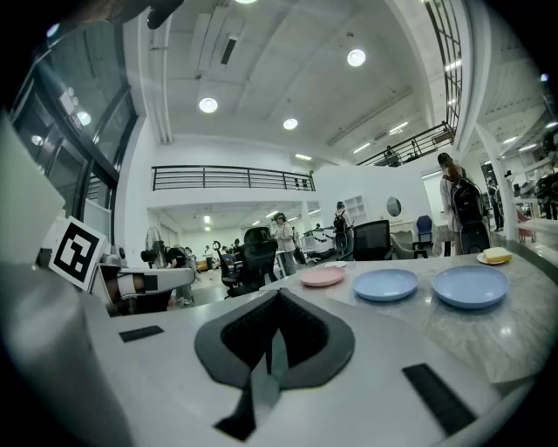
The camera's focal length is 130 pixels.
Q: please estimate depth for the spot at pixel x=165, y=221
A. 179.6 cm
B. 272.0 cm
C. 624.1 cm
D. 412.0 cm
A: D.
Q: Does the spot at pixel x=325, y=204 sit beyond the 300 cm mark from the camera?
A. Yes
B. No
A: A.
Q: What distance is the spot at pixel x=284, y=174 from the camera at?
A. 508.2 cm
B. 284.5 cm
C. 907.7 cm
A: A.
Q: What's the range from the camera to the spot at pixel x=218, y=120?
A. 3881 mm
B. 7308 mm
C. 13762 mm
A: A.
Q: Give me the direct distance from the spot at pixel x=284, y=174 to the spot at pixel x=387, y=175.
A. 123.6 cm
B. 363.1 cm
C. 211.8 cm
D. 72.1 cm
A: B.
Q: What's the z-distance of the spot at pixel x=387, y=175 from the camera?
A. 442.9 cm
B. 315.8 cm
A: B.
